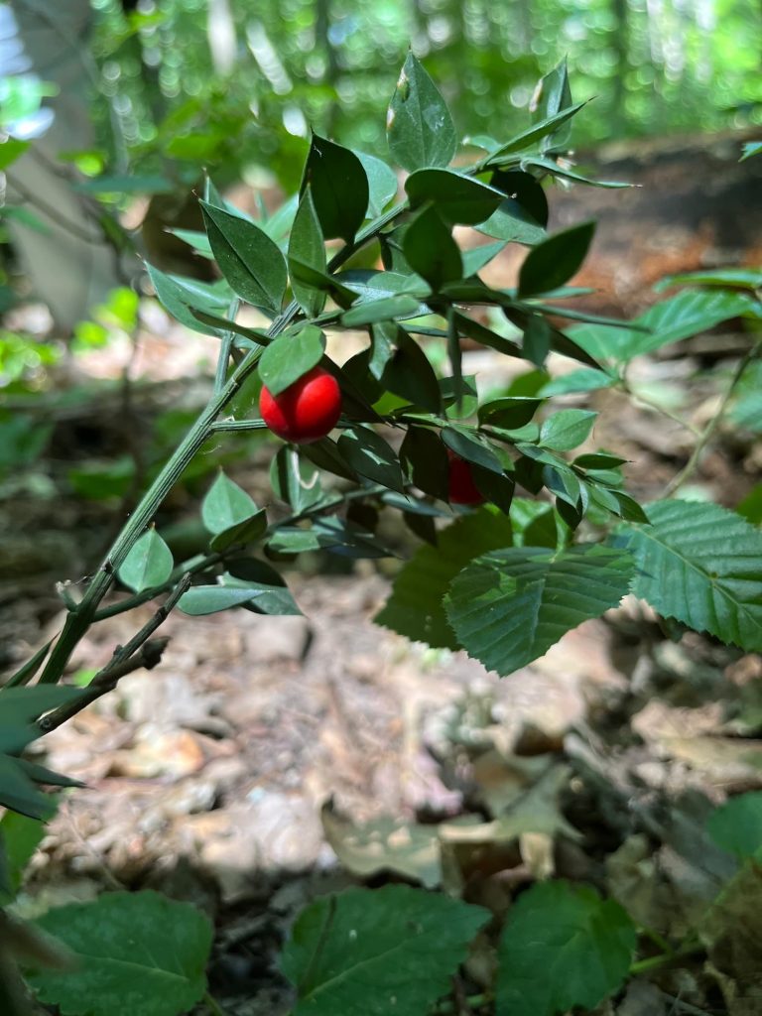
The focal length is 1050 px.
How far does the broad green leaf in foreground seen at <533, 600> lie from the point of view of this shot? 7.1 inches
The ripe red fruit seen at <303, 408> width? 0.5 inches
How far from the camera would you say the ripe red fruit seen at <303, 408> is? 5.9 inches
